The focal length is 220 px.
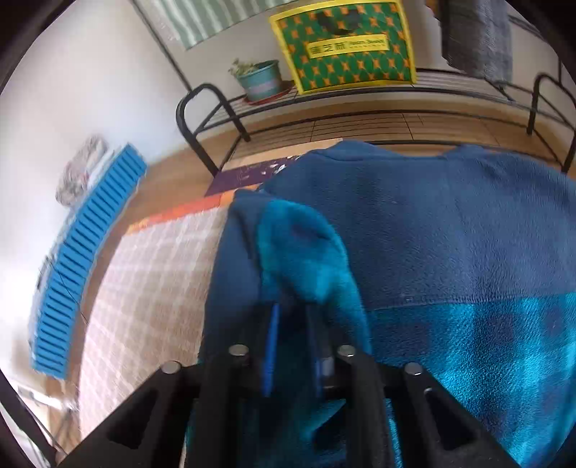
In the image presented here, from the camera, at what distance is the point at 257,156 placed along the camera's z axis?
2.040ft

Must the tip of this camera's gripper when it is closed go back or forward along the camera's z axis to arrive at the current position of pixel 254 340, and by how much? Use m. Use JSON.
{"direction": "back", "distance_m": 0.046}

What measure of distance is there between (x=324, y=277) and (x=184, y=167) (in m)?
1.28

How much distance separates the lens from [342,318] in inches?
3.98

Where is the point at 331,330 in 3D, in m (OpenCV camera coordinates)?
(0.018, 0.035, 0.089)

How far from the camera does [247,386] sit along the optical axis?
0.208 ft

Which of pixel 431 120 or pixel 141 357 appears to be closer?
pixel 141 357

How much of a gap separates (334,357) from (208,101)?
129.7 centimetres

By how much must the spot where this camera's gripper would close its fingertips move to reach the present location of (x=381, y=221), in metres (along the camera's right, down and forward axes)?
(0.058, -0.054, 0.002)

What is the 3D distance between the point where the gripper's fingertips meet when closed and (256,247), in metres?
0.04

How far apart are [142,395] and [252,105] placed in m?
0.78

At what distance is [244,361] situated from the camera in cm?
7.1

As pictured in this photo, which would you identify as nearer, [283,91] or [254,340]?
[254,340]

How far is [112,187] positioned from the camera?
1.22m

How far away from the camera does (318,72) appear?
0.46 meters

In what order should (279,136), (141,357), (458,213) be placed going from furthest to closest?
1. (279,136)
2. (141,357)
3. (458,213)

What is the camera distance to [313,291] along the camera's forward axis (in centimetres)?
11.1

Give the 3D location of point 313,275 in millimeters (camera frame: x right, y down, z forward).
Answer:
(13, 14, 113)

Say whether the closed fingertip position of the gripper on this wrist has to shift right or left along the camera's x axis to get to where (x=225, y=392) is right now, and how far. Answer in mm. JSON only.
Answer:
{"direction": "left", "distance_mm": 20}

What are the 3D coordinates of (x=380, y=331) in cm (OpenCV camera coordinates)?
(4.7, 4.2, 10.0)

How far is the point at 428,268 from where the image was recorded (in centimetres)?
10.6

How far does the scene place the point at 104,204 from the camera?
1.17 meters

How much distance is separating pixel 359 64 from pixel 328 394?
648mm

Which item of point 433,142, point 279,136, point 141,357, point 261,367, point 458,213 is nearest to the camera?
point 261,367

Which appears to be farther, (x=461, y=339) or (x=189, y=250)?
(x=189, y=250)

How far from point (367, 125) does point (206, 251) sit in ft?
2.56

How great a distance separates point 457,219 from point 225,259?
0.509 feet
